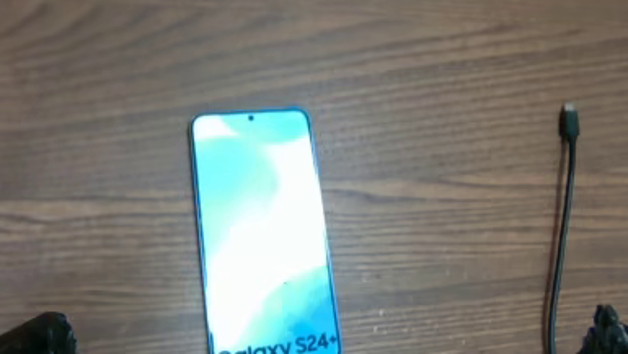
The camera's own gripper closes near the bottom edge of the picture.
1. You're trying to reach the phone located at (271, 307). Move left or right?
Left, as far as I can tell.
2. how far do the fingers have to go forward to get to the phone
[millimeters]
I'd say 168 mm.
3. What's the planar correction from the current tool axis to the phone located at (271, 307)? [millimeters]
Go 37 mm left and 143 mm down.
